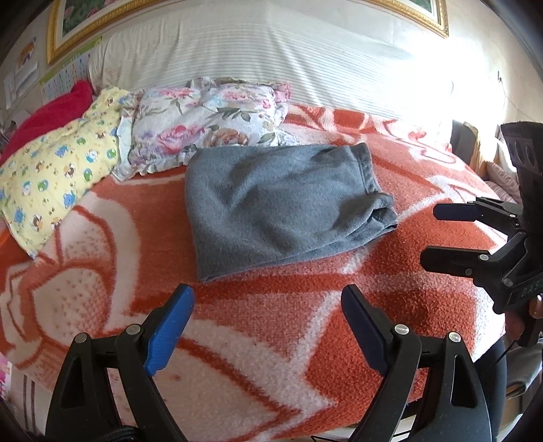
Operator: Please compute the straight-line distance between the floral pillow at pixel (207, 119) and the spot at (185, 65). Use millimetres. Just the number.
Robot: 250
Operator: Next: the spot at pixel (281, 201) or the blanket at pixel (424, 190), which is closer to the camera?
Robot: spot at pixel (281, 201)
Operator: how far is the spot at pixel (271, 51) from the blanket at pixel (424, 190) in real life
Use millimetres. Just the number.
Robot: 551
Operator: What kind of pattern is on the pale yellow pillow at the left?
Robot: It has a pattern of small blue flowers.
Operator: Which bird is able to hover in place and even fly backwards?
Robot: The hummingbird can hover in place and fly backwards.
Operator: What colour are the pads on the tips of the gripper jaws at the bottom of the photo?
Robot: Blue
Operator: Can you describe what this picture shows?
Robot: A folded dark grey cloth lies on a bed with a patterned cover and several pillows, with black gripper jaws in the foreground.
